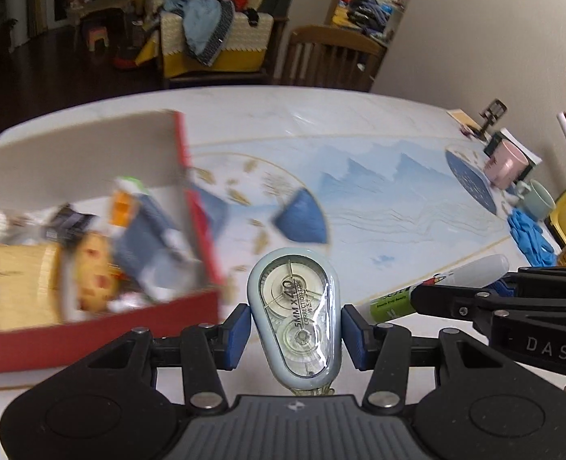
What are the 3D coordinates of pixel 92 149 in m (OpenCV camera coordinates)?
(-0.209, -0.089, 0.278)

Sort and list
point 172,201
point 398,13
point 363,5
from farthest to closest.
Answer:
point 363,5
point 398,13
point 172,201

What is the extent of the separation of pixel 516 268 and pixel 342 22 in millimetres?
3479

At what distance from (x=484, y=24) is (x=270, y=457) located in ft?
3.793

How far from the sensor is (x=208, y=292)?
0.601ft

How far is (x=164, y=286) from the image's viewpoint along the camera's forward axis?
225 mm

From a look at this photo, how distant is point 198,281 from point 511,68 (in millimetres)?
1030

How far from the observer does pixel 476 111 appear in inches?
31.96

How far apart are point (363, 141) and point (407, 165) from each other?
92 millimetres

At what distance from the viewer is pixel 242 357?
0.850ft

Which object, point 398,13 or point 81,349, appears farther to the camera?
point 398,13

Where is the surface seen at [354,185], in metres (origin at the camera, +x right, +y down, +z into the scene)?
(0.107, -0.068, 0.444)

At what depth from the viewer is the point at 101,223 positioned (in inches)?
12.18

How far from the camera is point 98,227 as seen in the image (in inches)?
11.99

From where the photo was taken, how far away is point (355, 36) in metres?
1.032

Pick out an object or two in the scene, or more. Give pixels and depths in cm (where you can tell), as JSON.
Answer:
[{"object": "pale blue correction tape dispenser", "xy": [295, 320], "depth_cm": 14.5}, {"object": "pink mug", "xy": [506, 167], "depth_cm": 50.9}, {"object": "pale green mug", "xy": [539, 199], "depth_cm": 46.7}, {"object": "wooden chair", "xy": [331, 58]}, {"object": "marker", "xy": [474, 272], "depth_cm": 14.1}, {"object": "open red box", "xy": [201, 211]}]

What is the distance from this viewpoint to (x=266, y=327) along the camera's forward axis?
14.3 centimetres

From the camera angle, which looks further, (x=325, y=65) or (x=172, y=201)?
(x=325, y=65)
